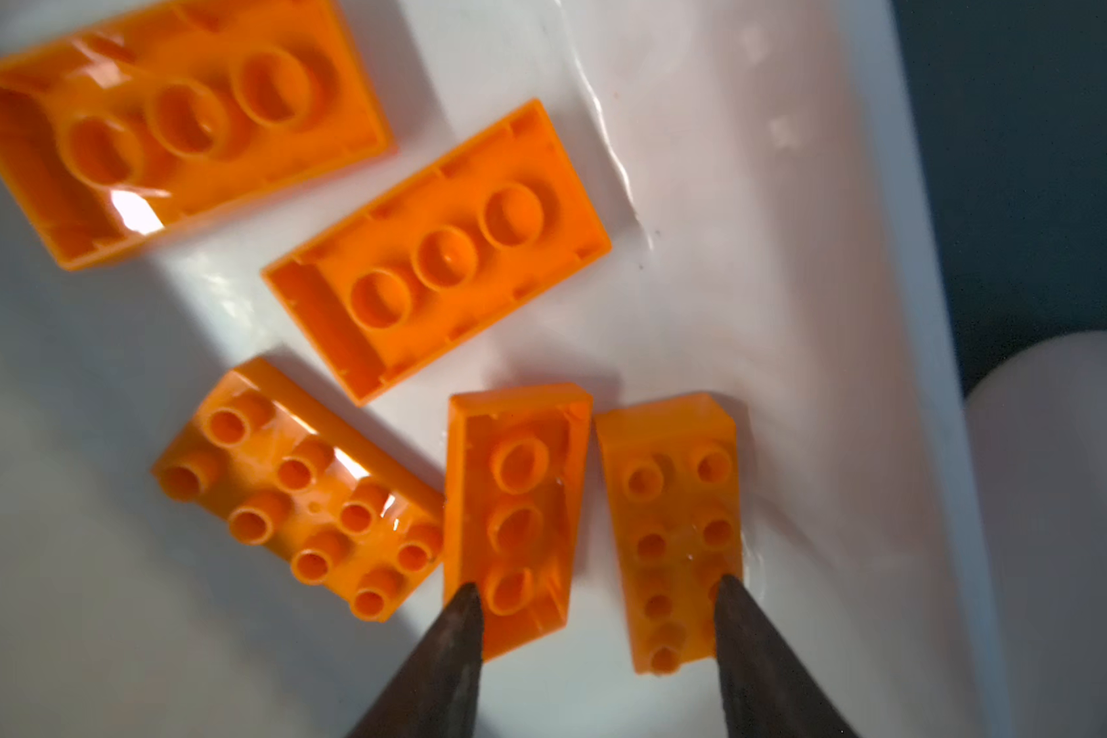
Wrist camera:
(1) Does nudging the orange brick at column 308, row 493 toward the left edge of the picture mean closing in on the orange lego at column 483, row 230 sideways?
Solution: no
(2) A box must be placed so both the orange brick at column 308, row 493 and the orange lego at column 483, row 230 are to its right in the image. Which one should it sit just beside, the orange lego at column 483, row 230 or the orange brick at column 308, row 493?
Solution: the orange brick
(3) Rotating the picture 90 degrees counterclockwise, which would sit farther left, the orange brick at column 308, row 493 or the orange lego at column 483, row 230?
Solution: the orange lego
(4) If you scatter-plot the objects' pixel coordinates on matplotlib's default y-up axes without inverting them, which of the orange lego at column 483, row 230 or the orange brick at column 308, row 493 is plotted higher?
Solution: the orange brick
